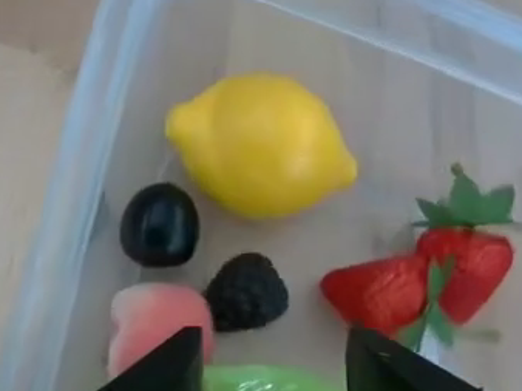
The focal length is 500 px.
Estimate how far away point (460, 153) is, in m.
0.219
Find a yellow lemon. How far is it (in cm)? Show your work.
Location: (263, 144)
Endpoints: (224, 79), (296, 213)
Apparent size = √((296 - 224)² + (213 - 79)²) = 152 px
True size ≈ 4.5 cm
Depth = focal length · true size / apparent size = 500 · 4.5 / 152 = 14.8 cm
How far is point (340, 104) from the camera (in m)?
0.205
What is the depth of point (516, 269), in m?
0.212
